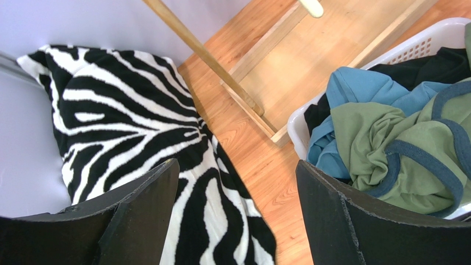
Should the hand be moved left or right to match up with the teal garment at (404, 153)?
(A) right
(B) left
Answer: (A)
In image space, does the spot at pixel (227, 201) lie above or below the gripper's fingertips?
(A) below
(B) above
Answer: (A)
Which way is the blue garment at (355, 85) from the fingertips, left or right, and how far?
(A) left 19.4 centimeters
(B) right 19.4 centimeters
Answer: (B)
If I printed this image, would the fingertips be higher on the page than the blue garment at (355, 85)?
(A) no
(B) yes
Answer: (A)
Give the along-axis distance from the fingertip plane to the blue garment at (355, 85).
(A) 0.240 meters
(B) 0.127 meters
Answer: (A)
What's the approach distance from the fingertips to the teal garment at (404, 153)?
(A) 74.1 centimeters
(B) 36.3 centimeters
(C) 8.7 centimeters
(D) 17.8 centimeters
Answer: (C)
